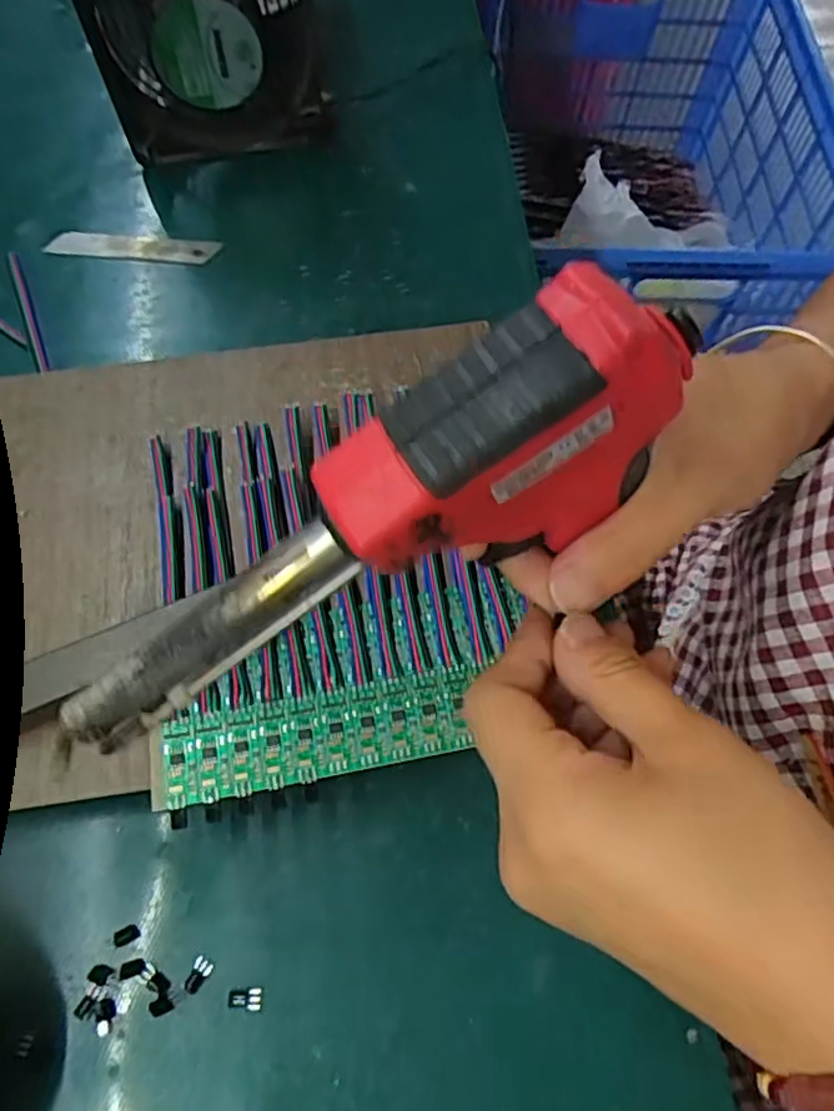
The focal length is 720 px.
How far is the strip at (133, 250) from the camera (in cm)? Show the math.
Edges: (50, 241), (217, 254)
True size ≈ 9.9 cm
Size in the image = √((217 - 50)² + (254 - 241)²) = 168 px
Distance from the camera = focal length · true size / size in the image = 720 · 9.9 / 168 = 42.4 cm
